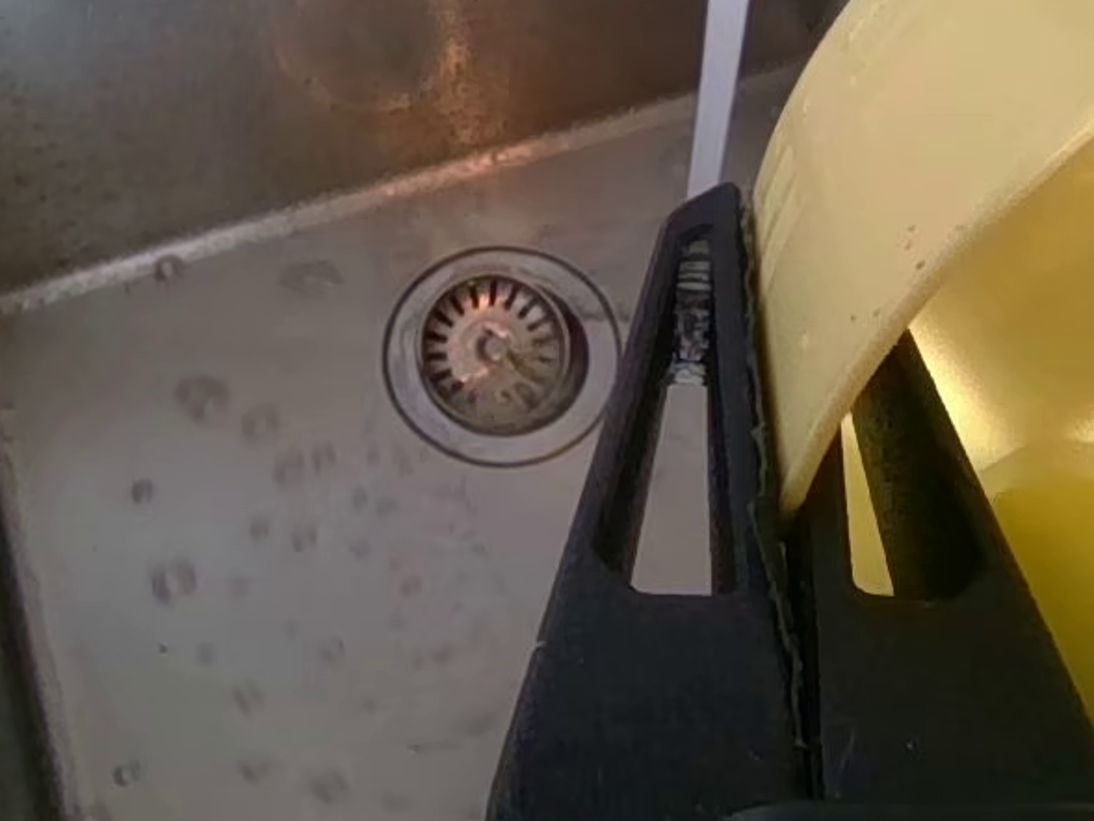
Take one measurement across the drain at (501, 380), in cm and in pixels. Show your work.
Actual span ≈ 11.3 cm
Edges: (501, 247), (501, 465)
Apparent span = 465 - 247 = 218 px
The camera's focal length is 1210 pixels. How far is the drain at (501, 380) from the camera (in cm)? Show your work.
Depth = focal length × actual span / apparent span = 1210 × 11.3 / 218 = 62.7 cm
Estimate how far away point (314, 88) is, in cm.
52.2
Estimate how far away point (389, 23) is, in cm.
50.9
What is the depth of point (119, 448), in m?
0.566
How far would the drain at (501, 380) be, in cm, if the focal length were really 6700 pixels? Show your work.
Depth = focal length × actual span / apparent span = 6700 × 11.3 / 218 = 347.3 cm
